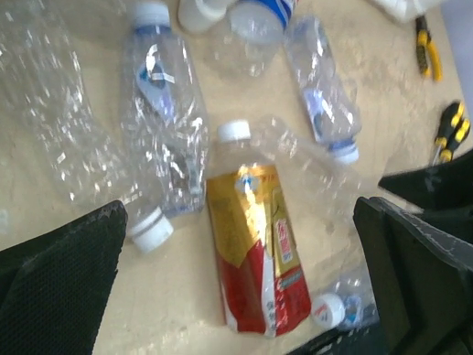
> Judging sizes from this photo as if everything were the same distance away, would you overestimate or underestimate the size of the bottle at (332, 110) relative to the white cap at (151, 231)?
Underestimate
> From the camera's perspective, should a hand pushing the white cap at (151, 231) sideways away from the gripper start on its left or right side?
Right
> If the picture loses rows of pixels from its bottom, does the bottle at (332, 110) outlast the white cap at (151, 231)?
Yes
> Once the picture is given a quarter turn to the left, is the bottle at (332, 110) positioned lower or higher than the white cap at (151, 231)?
Higher
> With the camera turning leftward, would whatever is at the centre of the current view leave the shot earlier or later than the bottle at (332, 110)?
Later
